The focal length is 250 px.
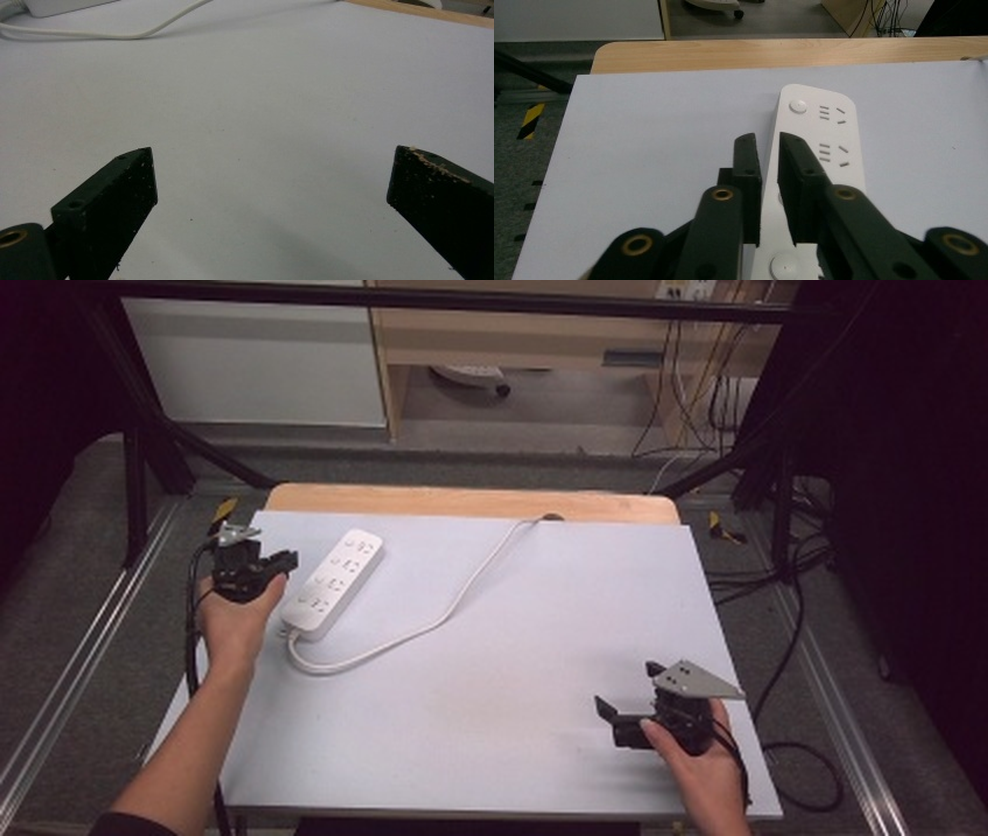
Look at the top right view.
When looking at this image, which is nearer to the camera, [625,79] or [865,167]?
[865,167]

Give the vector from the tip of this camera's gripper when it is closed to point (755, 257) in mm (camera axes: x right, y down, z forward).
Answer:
(-2, 56, 22)

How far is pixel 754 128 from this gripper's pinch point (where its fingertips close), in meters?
0.12

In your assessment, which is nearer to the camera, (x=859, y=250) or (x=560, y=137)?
(x=859, y=250)

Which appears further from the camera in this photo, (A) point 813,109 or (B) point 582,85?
(B) point 582,85

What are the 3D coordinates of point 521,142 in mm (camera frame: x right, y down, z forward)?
(-838, 10, 955)

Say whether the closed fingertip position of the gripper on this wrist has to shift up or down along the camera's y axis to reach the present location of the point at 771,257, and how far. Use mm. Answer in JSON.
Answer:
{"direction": "down", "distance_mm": 56}

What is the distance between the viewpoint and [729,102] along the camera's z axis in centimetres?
25.3

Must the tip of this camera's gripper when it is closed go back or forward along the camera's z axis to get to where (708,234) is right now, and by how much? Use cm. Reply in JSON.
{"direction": "back", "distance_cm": 5.5}

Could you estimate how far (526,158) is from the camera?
91.8 cm

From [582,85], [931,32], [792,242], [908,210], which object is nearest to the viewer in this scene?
[792,242]

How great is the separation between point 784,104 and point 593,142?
0.16 metres

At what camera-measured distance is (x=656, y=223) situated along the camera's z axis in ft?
0.57

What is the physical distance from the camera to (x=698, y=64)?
32.3cm

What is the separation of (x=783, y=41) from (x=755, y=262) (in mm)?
327

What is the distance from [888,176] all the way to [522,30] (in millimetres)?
1596

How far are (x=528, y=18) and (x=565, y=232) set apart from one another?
1432 millimetres

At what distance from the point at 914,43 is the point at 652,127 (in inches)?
16.95

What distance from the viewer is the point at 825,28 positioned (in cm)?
163.7

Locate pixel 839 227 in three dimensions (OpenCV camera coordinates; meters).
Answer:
(0.024, 0.021, 0.061)

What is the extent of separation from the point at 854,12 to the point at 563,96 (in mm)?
1613

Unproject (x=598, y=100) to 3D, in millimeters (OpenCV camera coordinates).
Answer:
(-135, -37, 237)

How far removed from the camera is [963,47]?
418 millimetres

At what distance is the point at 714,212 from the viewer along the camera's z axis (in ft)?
0.22

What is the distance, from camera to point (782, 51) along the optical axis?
361 mm

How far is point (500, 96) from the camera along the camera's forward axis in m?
1.08

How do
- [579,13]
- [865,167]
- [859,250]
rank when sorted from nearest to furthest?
[859,250]
[865,167]
[579,13]
